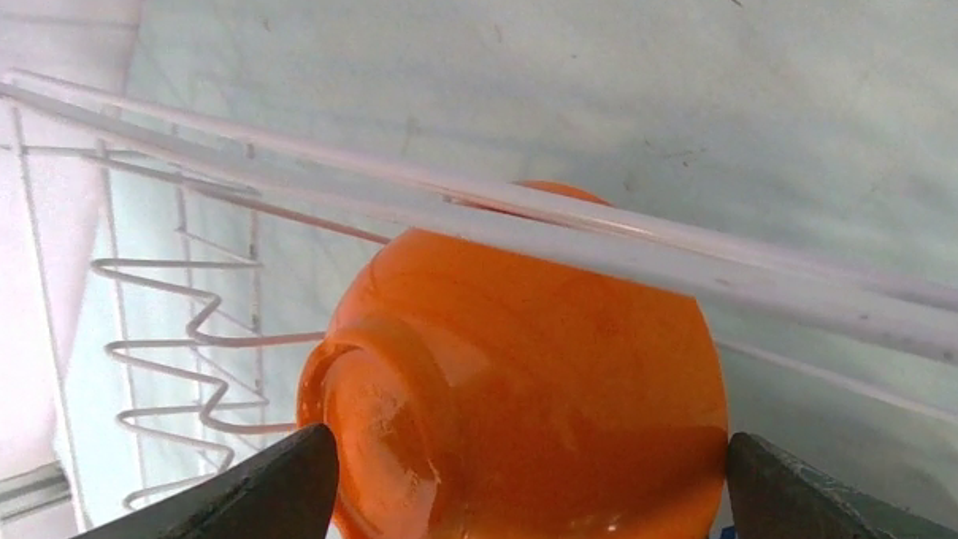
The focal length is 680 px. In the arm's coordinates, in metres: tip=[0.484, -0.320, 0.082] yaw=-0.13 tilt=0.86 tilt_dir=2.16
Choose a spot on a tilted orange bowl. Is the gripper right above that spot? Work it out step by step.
Tilted orange bowl: pixel (541, 379)
Going straight down, the gripper lands at: (527, 446)
Error right in the image ≈ 0.012 m
Error up in the image ≈ 0.021 m
Image right, in the arm's axes = (cos(yaw), sin(yaw)) = (cos(-0.13), sin(-0.13)) = (0.992, -0.130)
Image up, in the arm's axes = (-sin(yaw), cos(yaw)) = (0.130, 0.992)
Move = error right · image right + error up · image up = 0.012 · (0.992, -0.130) + 0.021 · (0.130, 0.992) = (0.015, 0.019) m
Goal = tip + move = (0.484, -0.320) + (0.015, 0.019) = (0.499, -0.301) m
Length of the move = √(0.015² + 0.019²) = 0.024 m
Lined up (within 0.02 m)? 0.024 ≥ 0.02, so no
